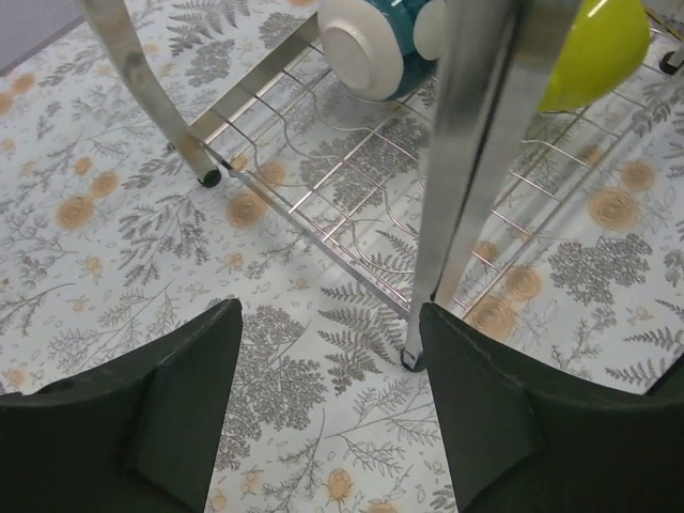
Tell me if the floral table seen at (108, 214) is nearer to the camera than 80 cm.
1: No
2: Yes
2
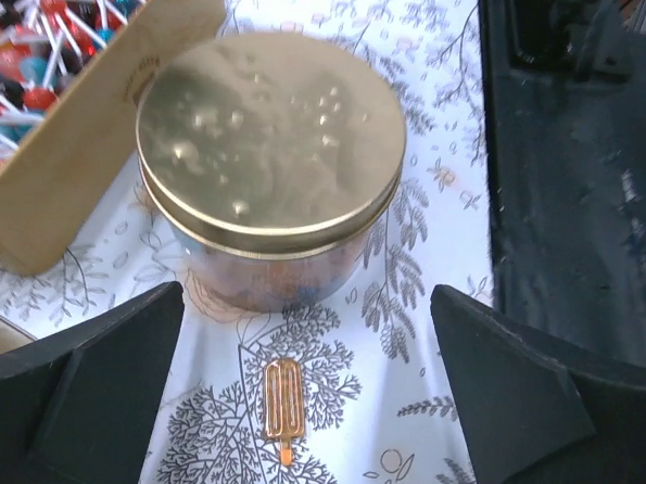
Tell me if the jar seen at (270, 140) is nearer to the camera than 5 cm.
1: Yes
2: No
2
